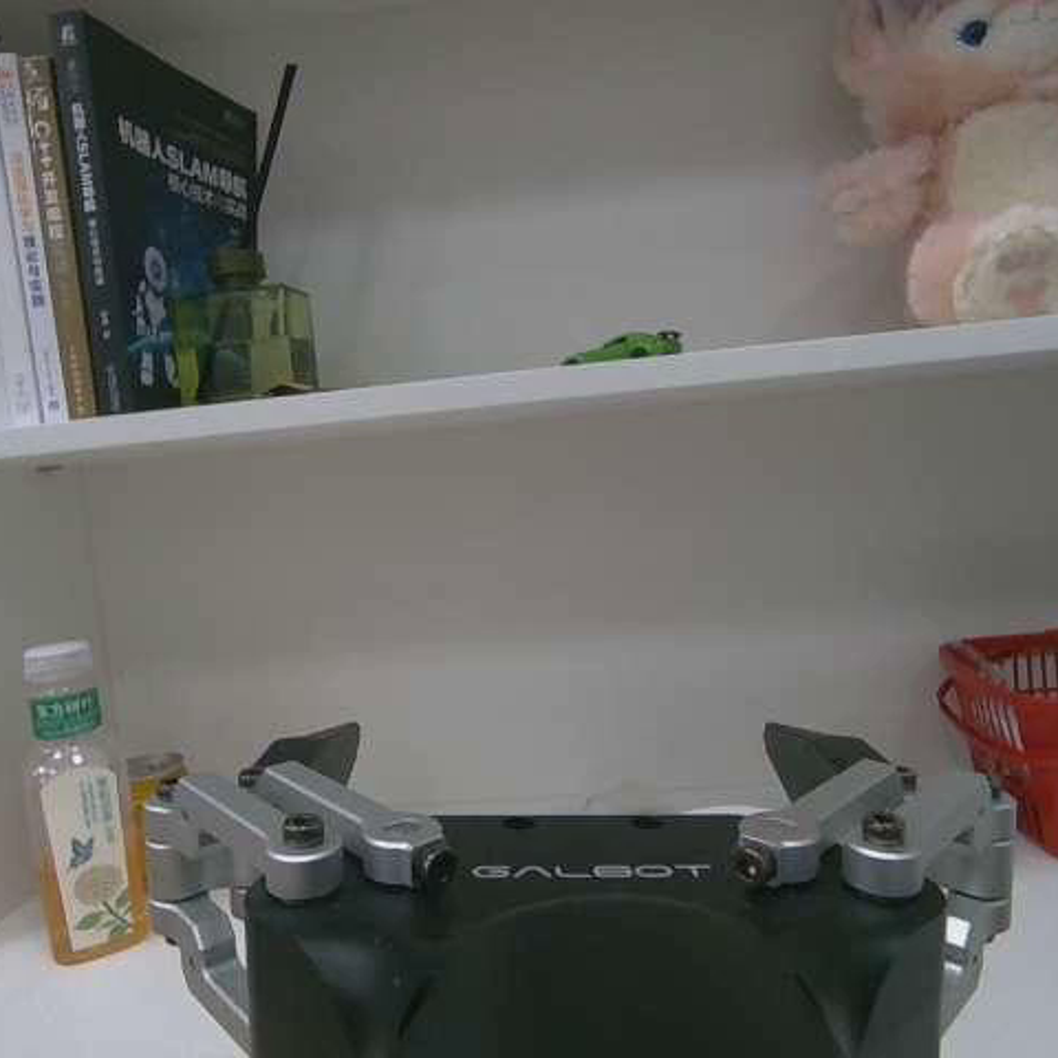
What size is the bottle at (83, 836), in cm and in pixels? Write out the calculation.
True size ≈ 20.6 cm
Endpoints: (51, 644), (103, 955)
Size in the image = √((103 - 51)² + (955 - 644)²) = 315 px
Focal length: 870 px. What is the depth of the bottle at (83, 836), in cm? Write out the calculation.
Depth = focal length × true size / size in the image = 870 × 20.6 / 315 = 56.9 cm
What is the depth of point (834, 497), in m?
0.71
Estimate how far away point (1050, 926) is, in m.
0.50
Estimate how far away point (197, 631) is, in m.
0.77
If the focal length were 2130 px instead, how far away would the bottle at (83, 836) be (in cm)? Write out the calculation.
Depth = focal length × true size / size in the image = 2130 × 20.6 / 315 = 139.3 cm
